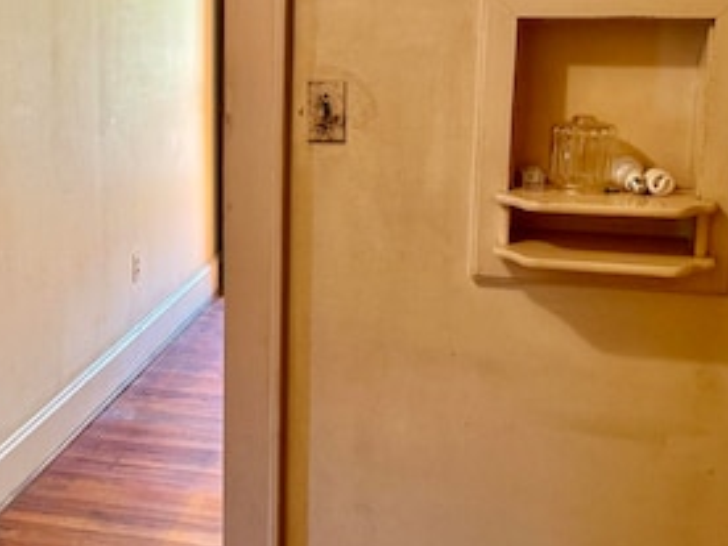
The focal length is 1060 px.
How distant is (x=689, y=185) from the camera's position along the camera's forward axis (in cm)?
193

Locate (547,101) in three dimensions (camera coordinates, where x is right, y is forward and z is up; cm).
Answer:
(32, 195, 31)

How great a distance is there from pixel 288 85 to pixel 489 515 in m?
0.89

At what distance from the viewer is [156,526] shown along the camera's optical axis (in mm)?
3132

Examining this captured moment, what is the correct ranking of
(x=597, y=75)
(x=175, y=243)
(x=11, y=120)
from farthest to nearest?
(x=175, y=243) → (x=11, y=120) → (x=597, y=75)

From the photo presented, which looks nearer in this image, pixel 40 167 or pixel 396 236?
pixel 396 236

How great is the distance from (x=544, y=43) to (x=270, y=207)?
57cm

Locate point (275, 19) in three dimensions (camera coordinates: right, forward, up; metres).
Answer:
(-0.16, 1.88, 0.45)

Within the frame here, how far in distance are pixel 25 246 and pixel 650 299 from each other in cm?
196

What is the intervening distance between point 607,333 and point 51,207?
2.01 m

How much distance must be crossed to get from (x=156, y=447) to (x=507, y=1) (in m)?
2.31

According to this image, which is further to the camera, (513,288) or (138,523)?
(138,523)

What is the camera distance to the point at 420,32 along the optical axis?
6.23ft

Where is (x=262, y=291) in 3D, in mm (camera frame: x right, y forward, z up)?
(-193, 2002, -34)

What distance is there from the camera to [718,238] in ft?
6.30

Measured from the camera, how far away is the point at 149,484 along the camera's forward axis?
338 centimetres

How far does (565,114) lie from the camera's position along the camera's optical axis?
1946mm

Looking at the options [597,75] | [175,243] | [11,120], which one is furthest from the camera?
[175,243]

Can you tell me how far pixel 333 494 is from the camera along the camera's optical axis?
83.6 inches

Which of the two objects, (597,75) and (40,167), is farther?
(40,167)

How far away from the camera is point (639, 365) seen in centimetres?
201

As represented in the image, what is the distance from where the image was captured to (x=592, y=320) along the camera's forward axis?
200cm

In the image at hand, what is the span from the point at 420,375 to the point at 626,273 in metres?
0.42
